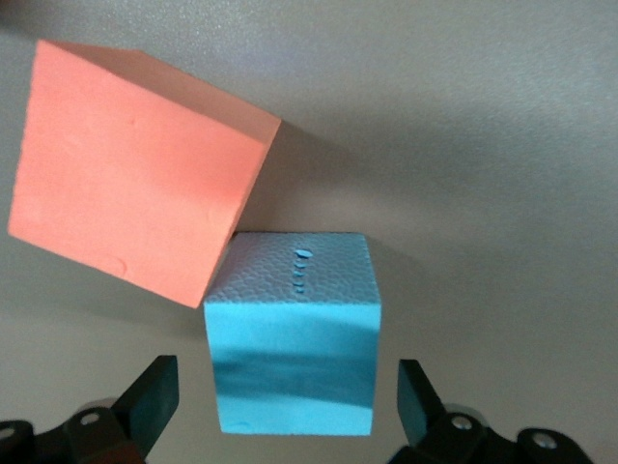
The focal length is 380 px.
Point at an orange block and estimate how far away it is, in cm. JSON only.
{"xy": [140, 163], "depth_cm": 10.4}
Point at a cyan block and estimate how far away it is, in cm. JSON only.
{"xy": [293, 304], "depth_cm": 12.4}
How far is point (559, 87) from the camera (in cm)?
15.1
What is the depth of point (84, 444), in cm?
9.3
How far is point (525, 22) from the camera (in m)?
0.142
